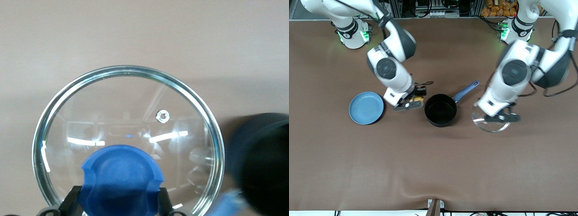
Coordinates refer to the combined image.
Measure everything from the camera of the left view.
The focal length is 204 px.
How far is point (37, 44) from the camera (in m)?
0.379
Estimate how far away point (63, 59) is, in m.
0.380
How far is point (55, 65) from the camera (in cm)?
38.5
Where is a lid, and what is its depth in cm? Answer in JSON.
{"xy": [127, 154], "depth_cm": 14.0}
